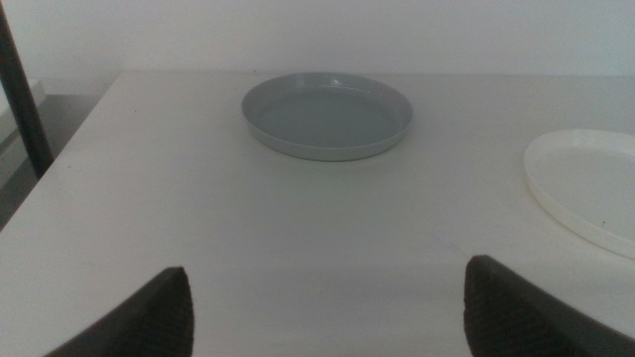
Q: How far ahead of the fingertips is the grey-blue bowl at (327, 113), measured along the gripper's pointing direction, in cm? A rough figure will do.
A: 42
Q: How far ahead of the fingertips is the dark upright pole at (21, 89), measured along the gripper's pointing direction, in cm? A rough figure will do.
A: 28
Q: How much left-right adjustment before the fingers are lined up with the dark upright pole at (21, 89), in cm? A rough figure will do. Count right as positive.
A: -25
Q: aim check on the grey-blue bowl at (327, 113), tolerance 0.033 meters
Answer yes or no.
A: no
